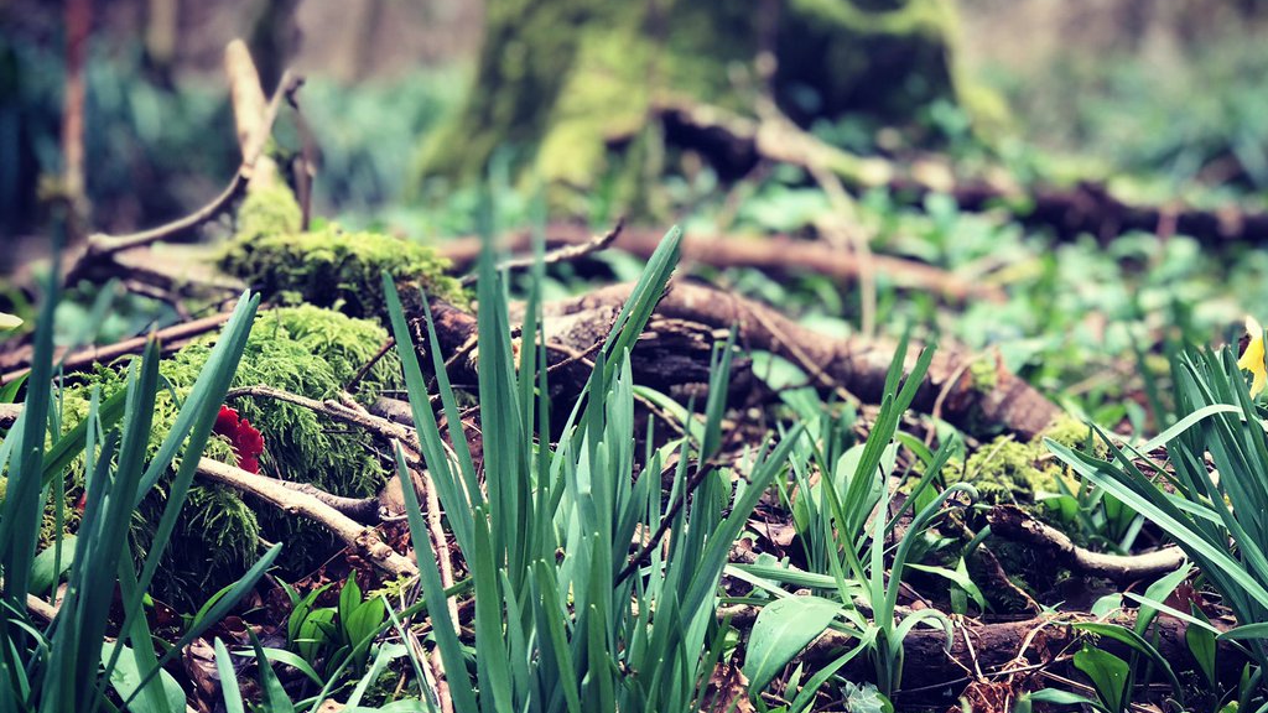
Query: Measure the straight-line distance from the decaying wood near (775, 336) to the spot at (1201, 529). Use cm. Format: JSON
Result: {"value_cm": 34.9}
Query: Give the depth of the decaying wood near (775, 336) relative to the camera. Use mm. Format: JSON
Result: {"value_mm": 909}
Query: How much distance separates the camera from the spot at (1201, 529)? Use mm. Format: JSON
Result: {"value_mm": 628}
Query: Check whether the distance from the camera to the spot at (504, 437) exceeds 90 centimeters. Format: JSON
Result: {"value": false}
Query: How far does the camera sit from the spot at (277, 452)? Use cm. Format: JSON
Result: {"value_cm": 74.2}
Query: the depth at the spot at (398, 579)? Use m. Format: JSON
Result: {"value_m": 0.683}
